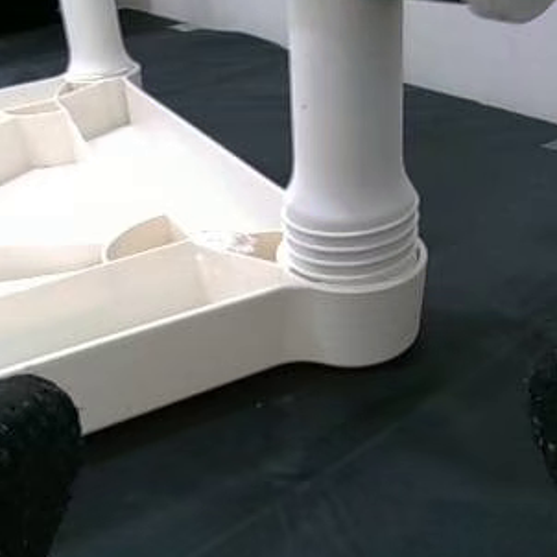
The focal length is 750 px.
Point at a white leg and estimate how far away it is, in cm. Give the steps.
Pixel: (351, 209)
Edges: (292, 104), (401, 106)
Apparent size = √((401 - 292)² + (106 - 104)²) = 109 px
Real size ≈ 3.7 cm
Distance from the camera = focal length · real size / apparent size = 750 · 3.7 / 109 = 25.5 cm
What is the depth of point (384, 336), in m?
0.28
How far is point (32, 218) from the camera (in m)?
0.41
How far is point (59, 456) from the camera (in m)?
0.09
